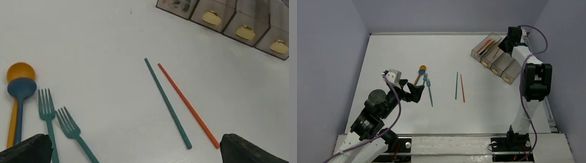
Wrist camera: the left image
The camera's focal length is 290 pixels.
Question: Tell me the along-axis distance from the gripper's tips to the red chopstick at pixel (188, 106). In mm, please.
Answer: 242 mm.

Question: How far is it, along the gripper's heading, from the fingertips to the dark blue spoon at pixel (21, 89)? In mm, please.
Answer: 210 mm.

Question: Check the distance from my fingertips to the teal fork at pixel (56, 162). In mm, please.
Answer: 280 mm.

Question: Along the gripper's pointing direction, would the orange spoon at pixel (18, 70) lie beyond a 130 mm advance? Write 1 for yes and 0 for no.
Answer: 1

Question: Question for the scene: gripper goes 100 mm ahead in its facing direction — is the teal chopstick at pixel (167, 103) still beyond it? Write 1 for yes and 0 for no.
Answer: 1

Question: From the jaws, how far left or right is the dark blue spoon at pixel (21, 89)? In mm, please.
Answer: Left 177 mm.

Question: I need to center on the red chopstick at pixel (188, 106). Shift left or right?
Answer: Right.

